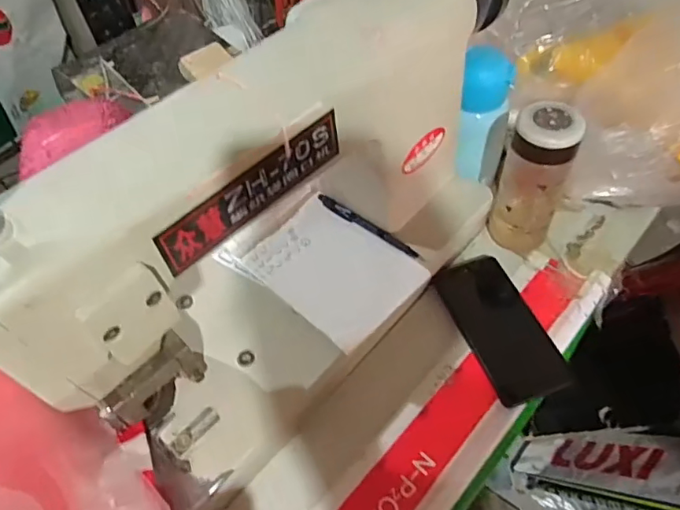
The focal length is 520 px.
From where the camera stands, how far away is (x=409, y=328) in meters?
0.569

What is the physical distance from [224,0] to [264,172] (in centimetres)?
123.4

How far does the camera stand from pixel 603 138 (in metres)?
0.517

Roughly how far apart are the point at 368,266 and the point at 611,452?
0.679 meters

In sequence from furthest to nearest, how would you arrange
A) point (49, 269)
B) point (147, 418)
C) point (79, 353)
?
point (147, 418)
point (79, 353)
point (49, 269)

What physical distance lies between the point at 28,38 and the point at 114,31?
8.63 inches

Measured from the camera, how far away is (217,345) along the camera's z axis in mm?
513

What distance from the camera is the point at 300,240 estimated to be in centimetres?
57.3

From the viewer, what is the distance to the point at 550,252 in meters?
0.609

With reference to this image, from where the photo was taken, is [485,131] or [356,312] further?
[485,131]

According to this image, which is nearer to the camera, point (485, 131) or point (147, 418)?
point (147, 418)

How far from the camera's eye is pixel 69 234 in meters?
0.302

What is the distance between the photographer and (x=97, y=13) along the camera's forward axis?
4.651ft

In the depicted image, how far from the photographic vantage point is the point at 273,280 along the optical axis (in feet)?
1.793

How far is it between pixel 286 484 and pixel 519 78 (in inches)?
20.41

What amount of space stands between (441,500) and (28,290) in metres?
0.377

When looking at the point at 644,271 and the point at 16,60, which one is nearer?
the point at 644,271

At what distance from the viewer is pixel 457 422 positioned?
497mm

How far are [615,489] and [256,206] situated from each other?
0.818 meters

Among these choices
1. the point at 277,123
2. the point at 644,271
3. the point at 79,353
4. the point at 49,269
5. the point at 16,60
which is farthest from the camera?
the point at 16,60

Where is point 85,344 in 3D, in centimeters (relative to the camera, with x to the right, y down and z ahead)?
(-15.7, 5.5, 32.2)

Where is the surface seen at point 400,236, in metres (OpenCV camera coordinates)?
(0.066, -0.020, 0.568)

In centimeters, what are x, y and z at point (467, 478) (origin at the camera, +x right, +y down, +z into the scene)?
(11.7, 20.5, 47.8)
